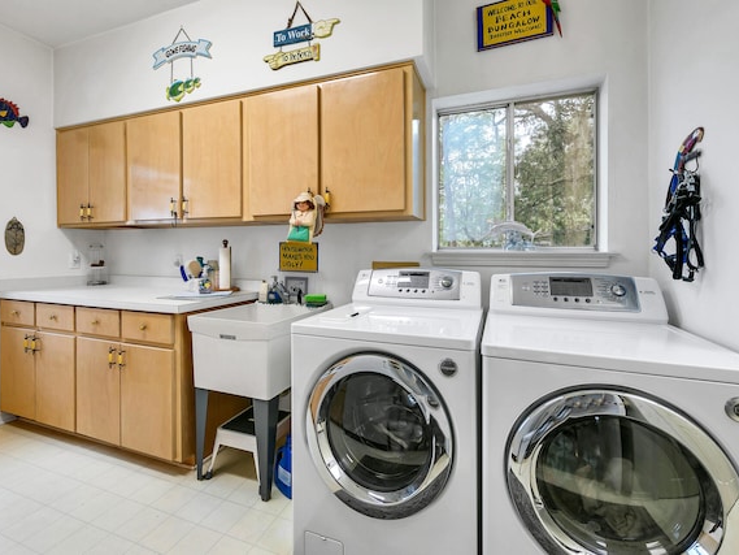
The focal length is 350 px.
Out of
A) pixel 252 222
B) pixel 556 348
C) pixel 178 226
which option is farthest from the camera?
pixel 178 226

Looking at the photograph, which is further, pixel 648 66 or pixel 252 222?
pixel 252 222

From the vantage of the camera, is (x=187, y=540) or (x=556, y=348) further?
(x=187, y=540)

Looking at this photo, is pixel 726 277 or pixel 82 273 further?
pixel 82 273

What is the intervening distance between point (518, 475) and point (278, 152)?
1.84m

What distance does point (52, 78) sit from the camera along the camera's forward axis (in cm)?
281

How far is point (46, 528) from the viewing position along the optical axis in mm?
1594

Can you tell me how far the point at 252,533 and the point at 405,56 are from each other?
2.28 meters

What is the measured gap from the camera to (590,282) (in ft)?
4.59

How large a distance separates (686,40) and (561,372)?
1.33m

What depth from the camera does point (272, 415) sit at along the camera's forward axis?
172cm

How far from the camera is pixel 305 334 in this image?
1.27 metres

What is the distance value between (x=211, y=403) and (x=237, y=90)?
1.80 metres

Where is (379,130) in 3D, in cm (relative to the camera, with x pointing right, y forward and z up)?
(6, 171, 73)

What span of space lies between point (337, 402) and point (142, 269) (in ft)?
8.00

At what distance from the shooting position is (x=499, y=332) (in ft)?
3.78

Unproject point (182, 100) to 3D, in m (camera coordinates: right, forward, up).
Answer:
(-1.16, 2.23, 1.10)

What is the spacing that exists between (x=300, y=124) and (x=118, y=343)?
5.24ft

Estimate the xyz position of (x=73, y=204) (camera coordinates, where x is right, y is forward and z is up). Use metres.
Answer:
(-2.23, 2.74, 0.55)

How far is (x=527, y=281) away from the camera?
1.51m

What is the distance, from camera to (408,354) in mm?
1107

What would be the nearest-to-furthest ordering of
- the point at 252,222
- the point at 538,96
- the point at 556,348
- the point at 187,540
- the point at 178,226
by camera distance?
the point at 556,348
the point at 187,540
the point at 538,96
the point at 252,222
the point at 178,226

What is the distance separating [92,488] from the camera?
1854 mm
